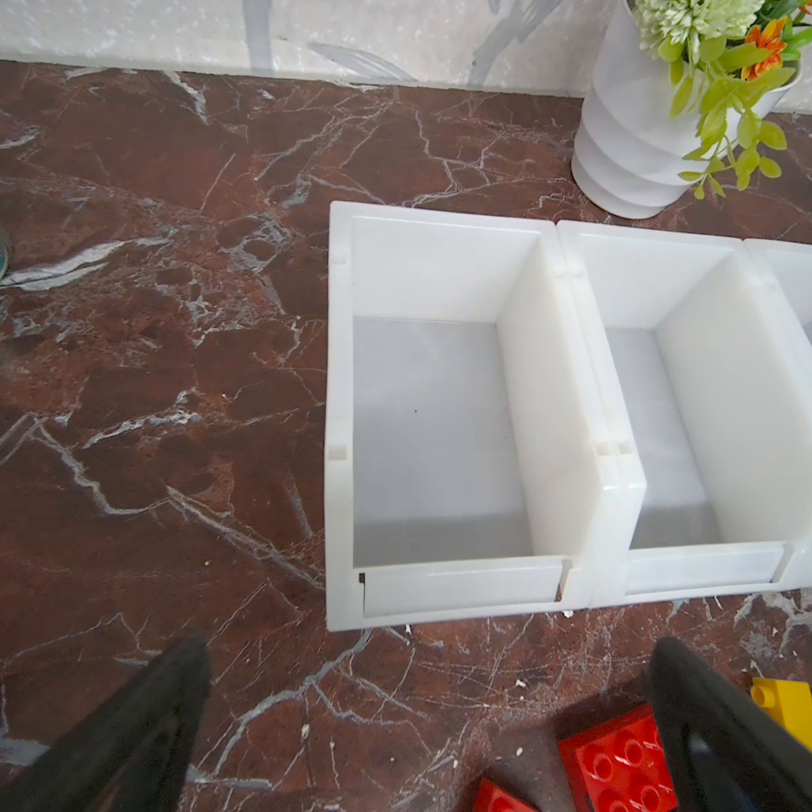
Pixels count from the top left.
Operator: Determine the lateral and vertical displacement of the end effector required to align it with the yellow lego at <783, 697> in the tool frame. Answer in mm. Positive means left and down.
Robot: [-180, 138]
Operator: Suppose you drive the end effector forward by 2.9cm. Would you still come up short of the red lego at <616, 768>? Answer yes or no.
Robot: yes
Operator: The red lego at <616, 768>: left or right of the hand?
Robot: right
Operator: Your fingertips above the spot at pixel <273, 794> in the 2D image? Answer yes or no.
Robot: yes
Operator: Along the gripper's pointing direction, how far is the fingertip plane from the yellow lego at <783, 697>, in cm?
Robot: 7.9
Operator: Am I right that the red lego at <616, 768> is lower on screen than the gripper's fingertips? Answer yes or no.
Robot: yes
